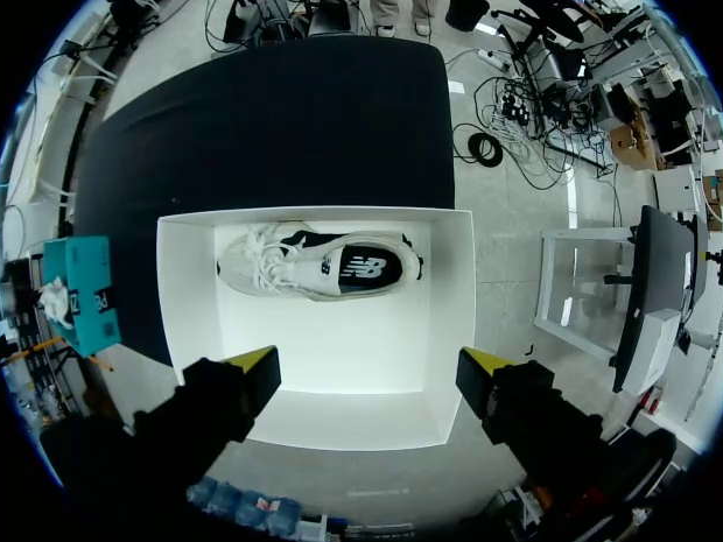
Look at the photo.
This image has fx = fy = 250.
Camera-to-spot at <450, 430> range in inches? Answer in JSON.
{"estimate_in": 10.2}
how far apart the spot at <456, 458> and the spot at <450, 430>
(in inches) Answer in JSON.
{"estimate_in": 64.7}
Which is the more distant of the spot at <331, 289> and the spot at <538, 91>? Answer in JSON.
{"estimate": "spot at <538, 91>"}
